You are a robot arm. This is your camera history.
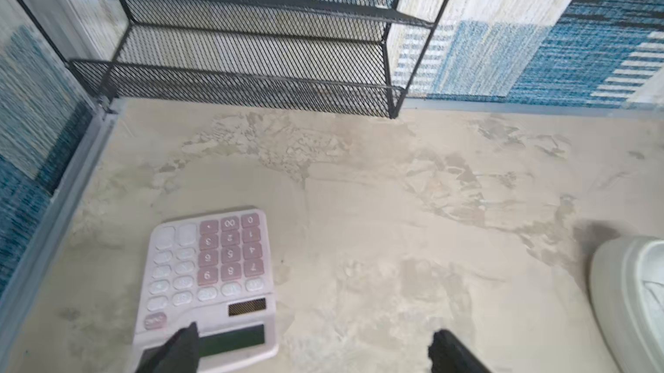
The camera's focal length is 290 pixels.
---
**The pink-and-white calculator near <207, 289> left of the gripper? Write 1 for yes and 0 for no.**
1

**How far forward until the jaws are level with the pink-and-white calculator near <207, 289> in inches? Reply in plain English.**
5.4 in ahead.

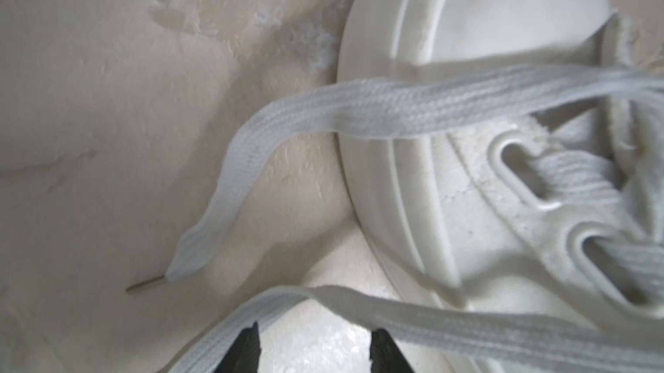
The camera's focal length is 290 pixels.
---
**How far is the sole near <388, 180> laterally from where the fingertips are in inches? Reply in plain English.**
From here, 1.0 in right.

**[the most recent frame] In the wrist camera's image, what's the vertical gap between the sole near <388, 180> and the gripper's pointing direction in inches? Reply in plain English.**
1.8 in up relative to the gripper axis.

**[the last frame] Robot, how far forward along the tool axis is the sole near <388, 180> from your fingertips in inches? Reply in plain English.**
Close to 0.9 in.

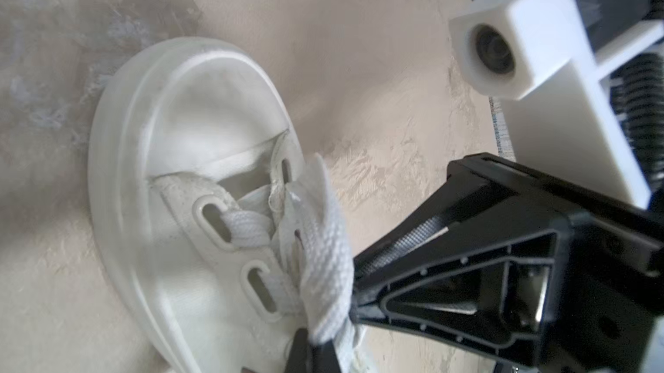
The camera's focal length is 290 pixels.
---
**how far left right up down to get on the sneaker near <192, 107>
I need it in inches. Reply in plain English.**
Shift 1.8 in left and 2.3 in up.

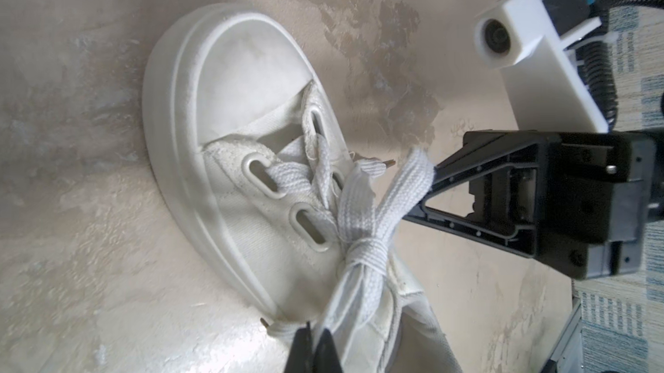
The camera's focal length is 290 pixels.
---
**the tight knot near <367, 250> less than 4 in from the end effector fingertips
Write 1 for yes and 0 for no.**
1

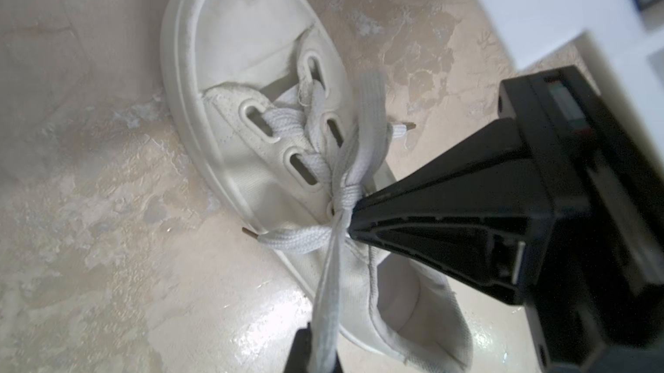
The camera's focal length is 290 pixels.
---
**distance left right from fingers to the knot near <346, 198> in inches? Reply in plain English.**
Close to 0.6 in right.

